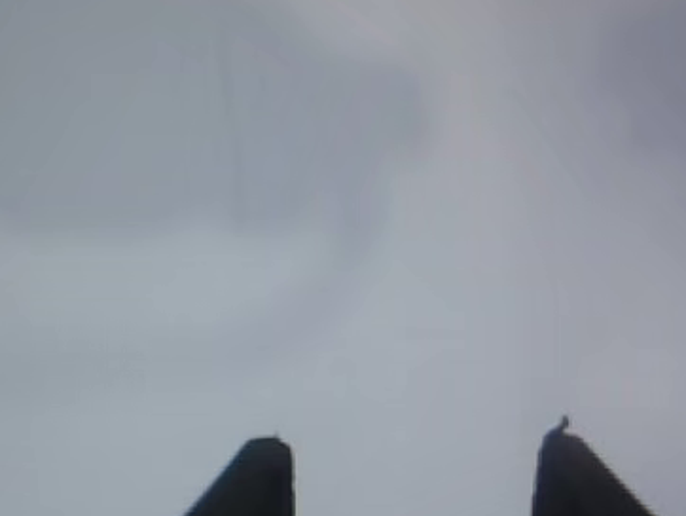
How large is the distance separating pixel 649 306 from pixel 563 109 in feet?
0.196

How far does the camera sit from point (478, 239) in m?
0.256

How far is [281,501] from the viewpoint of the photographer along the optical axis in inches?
4.22

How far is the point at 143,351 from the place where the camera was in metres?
0.267

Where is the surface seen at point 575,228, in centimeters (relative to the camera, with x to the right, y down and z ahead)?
(6.4, -0.8, 25.4)

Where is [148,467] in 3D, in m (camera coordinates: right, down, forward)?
(-0.055, 0.060, 0.271)

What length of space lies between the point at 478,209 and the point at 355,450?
77 millimetres

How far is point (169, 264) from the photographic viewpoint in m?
0.263

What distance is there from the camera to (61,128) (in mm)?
260

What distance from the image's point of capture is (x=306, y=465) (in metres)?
0.268

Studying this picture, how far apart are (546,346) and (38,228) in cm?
14.5

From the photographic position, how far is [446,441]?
0.264m

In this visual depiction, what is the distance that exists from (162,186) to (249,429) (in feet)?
0.238

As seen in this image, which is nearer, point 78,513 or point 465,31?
point 465,31

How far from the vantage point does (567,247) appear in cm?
25.5

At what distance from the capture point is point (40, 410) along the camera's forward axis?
10.66 inches

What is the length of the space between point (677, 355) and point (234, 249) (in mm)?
127

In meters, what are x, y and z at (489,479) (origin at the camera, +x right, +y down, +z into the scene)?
(0.042, 0.063, 0.265)

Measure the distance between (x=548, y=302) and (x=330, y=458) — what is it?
76mm
